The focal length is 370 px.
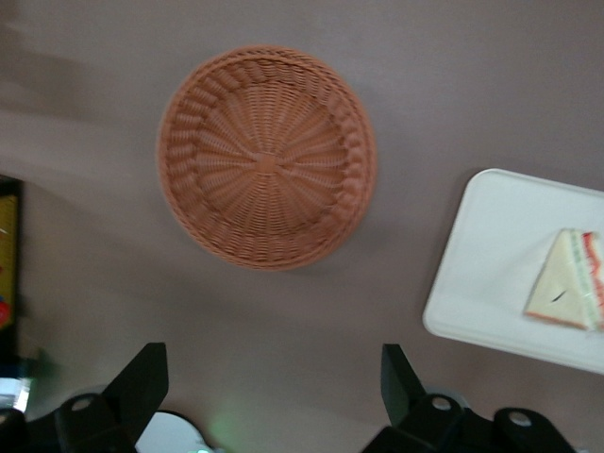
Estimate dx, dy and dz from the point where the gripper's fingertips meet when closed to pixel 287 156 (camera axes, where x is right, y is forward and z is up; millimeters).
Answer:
(-12, 354, 159)

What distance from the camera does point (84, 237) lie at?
0.593 metres

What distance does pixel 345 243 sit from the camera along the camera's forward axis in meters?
0.556

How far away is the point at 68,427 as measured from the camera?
0.310ft

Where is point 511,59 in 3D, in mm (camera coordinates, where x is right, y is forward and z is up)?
(269, 473, 223)

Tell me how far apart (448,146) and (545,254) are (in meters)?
0.217

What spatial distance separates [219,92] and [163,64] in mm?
99

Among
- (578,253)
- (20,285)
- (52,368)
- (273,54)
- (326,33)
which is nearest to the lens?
(273,54)

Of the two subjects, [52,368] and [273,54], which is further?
[52,368]

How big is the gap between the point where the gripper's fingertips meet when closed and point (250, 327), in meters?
0.464

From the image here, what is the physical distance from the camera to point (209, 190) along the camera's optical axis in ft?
1.775

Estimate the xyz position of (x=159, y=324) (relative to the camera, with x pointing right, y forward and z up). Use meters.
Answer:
(-0.247, 0.623, -0.158)

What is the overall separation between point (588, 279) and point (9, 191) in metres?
0.878

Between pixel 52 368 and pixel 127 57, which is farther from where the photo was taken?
pixel 52 368

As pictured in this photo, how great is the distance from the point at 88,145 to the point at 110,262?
0.188 meters

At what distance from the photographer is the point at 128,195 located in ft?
1.863

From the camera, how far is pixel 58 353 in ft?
2.156

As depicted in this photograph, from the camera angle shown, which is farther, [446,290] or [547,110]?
[446,290]

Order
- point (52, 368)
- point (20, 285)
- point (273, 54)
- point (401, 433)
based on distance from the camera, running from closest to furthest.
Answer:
point (401, 433), point (273, 54), point (20, 285), point (52, 368)

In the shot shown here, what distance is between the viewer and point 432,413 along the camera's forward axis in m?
0.099

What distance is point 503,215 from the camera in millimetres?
524

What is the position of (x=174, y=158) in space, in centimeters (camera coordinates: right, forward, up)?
(-18.1, 50.6, 10.2)

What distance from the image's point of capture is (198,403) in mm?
658

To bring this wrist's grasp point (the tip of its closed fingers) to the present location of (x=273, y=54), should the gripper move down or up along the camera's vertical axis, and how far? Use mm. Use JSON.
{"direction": "up", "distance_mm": 269}

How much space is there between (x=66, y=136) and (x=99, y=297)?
0.874ft

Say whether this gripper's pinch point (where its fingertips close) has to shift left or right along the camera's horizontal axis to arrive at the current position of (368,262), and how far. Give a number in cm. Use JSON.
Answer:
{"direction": "right", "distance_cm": 11.0}

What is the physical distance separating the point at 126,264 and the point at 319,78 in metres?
0.421
